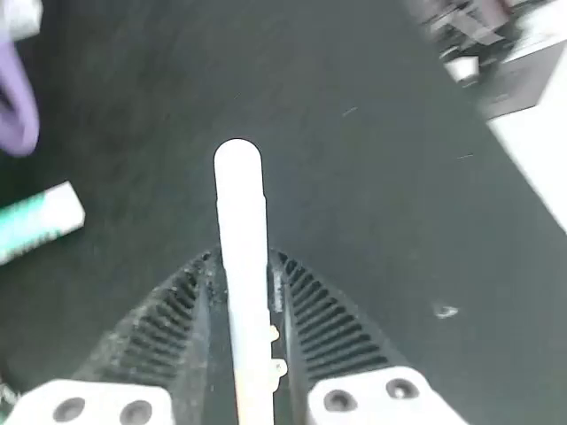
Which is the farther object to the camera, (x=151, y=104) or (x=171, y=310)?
(x=151, y=104)

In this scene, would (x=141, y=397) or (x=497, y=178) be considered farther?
(x=497, y=178)

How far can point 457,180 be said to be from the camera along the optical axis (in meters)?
0.360

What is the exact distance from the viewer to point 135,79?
0.256 meters

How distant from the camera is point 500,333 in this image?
0.357m

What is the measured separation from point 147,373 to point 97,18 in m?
0.243

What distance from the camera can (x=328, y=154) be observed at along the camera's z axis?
30.8 centimetres

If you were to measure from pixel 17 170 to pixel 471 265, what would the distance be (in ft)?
1.141

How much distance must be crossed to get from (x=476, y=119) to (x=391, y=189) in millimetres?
126

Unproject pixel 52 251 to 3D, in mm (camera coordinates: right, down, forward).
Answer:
(-127, 25, 227)

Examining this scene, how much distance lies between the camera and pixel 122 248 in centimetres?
24.2

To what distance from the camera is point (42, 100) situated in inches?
9.20

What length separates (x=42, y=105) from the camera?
9.19 inches

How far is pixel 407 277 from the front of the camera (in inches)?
12.78

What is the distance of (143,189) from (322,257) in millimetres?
134

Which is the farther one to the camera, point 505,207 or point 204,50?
point 505,207

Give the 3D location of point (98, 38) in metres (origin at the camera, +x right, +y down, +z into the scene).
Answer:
(-0.111, -0.104, 0.250)
